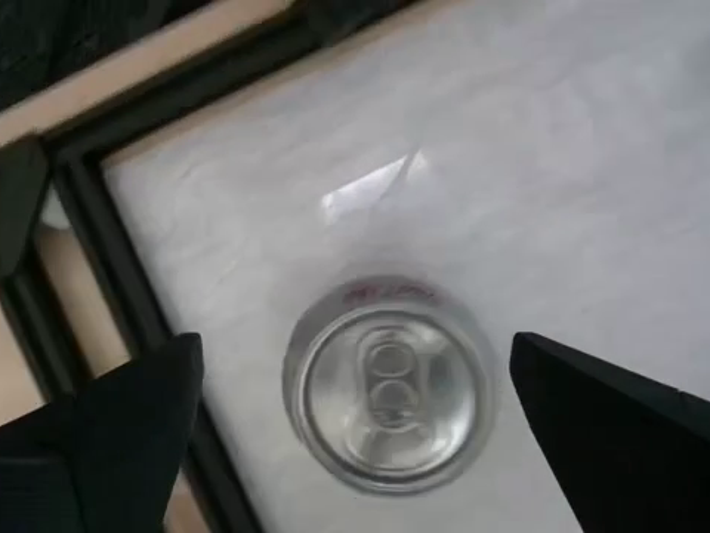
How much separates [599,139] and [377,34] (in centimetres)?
13.1

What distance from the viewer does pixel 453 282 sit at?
26.4 cm

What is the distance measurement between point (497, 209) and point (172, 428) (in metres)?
0.218

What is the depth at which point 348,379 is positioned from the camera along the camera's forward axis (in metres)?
0.252

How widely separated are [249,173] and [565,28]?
18.6 cm

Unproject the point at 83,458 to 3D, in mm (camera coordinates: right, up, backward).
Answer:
(-35, -25, -59)

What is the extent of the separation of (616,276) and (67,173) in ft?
0.954

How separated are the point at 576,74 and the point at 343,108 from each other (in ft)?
0.406

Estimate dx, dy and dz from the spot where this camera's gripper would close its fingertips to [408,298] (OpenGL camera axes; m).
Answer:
(0.028, 0.003, -0.153)

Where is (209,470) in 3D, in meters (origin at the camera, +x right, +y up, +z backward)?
(-0.079, -0.110, -0.250)

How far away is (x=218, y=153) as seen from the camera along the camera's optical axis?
263 mm

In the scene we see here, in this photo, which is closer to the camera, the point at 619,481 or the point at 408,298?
the point at 619,481

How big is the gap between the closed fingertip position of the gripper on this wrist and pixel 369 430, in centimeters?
15.6

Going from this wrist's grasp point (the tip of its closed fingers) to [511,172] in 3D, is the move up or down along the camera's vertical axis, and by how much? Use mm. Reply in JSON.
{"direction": "up", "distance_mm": 70}

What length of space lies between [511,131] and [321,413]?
0.593ft

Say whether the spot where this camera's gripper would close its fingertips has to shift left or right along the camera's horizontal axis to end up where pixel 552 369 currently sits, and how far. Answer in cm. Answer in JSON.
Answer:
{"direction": "right", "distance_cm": 3.7}

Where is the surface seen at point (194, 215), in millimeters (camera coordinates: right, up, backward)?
(-91, 29, -265)

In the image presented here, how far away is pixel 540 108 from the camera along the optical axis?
0.264 metres

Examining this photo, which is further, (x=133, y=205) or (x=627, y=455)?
(x=133, y=205)

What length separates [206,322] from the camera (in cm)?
26.6

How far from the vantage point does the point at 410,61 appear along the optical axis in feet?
0.868

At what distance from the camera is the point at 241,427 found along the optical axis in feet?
0.868

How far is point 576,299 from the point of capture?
10.38 inches

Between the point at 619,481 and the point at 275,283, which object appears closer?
the point at 619,481

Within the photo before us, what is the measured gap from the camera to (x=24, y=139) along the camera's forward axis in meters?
0.229
